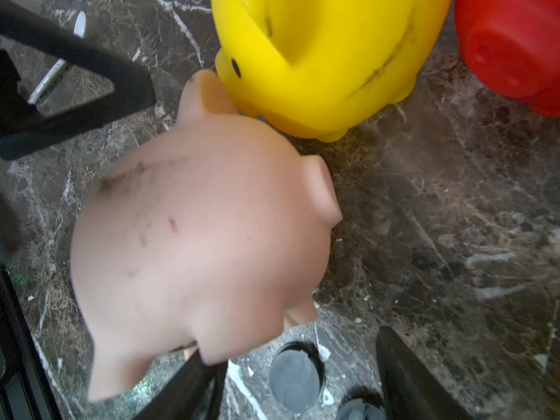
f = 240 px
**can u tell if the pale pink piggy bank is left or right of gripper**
left

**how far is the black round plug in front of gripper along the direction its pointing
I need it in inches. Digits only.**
0.9

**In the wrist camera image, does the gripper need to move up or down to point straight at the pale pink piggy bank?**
up

